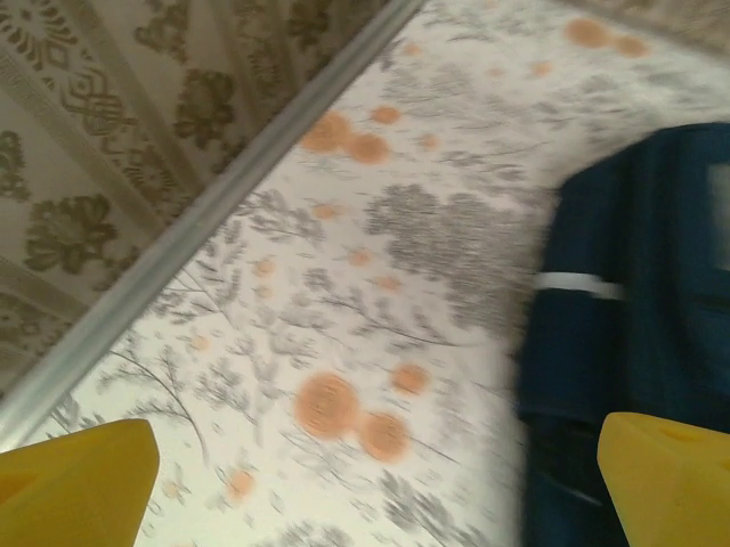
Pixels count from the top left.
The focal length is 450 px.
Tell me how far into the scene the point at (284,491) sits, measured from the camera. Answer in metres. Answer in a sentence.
The camera is separated from the point at (284,491) by 0.261 meters.
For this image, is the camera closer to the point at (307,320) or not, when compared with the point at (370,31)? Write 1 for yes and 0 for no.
1
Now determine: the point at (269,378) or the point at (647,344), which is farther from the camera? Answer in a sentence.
Between the point at (269,378) and the point at (647,344), the more distant from the lens is the point at (269,378).
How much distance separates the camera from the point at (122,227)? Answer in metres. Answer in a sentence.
The camera is separated from the point at (122,227) by 0.350 meters.
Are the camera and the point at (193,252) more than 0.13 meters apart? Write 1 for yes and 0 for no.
1
